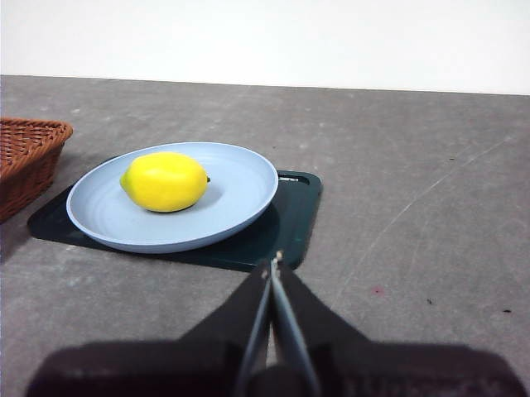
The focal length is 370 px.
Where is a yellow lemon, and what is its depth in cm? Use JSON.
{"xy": [165, 181], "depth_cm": 33.4}
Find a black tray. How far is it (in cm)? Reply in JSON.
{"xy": [294, 220], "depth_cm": 35.5}
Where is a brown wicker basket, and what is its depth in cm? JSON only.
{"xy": [26, 158], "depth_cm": 35.3}
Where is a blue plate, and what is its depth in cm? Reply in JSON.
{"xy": [240, 186], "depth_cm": 39.5}
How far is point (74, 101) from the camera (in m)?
0.687
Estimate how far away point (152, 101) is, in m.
0.680
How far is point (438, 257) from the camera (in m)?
0.314
